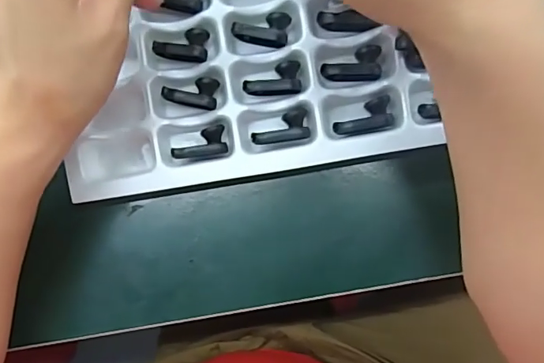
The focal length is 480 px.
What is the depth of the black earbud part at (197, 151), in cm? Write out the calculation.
Edge pixels: (171, 156), (225, 142)
Real size ≈ 3.5 cm
Apparent size = √((225 − 171)² + (156 − 142)²) = 56 px
Depth = focal length × real size ÷ apparent size = 480 × 3.5 ÷ 56 = 30.0 cm
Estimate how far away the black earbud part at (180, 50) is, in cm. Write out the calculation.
Edge pixels: (152, 45), (207, 51)
Real size ≈ 3.5 cm
Apparent size = √((207 − 152)² + (51 − 45)²) = 55 px
Depth = focal length × real size ÷ apparent size = 480 × 3.5 ÷ 55 = 30.5 cm
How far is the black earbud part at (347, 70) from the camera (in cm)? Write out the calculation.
Edge pixels: (320, 68), (381, 67)
Real size ≈ 3.7 cm
Apparent size = √((381 − 320)² + (68 − 67)²) = 61 px
Depth = focal length × real size ÷ apparent size = 480 × 3.7 ÷ 61 = 29.1 cm
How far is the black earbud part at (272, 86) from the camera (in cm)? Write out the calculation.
Edge pixels: (242, 85), (300, 81)
Real size ≈ 3.6 cm
Apparent size = √((300 − 242)² + (85 − 81)²) = 58 px
Depth = focal length × real size ÷ apparent size = 480 × 3.6 ÷ 58 = 29.8 cm
